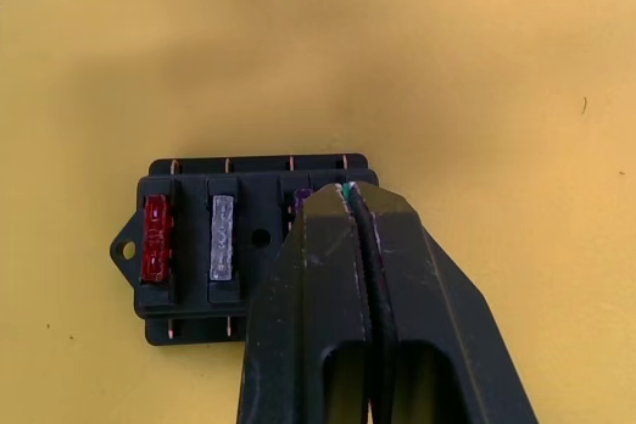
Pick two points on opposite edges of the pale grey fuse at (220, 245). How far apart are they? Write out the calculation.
True size ≈ 2.2 cm
Edges: (220, 279), (222, 195)
Apparent size = √((222 - 220)² + (279 - 195)²) = 84 px
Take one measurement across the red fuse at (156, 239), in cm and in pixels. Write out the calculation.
True size ≈ 2.2 cm
Edges: (154, 282), (159, 196)
Apparent size = √((159 - 154)² + (282 - 196)²) = 86 px
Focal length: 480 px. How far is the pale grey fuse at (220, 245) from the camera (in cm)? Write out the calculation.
Distance from the camera = focal length · true size / apparent size = 480 · 2.2 / 84 = 12.6 cm
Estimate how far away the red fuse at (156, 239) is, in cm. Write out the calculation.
Distance from the camera = focal length · true size / apparent size = 480 · 2.2 / 86 = 12.3 cm
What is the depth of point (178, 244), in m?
0.125
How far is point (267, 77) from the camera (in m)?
0.151
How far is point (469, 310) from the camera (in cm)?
6.4
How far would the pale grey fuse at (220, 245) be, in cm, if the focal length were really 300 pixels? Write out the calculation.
Distance from the camera = focal length · true size / apparent size = 300 · 2.2 / 84 = 7.9 cm
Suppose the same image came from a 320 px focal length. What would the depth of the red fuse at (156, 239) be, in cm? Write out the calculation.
Distance from the camera = focal length · true size / apparent size = 320 · 2.2 / 86 = 8.2 cm
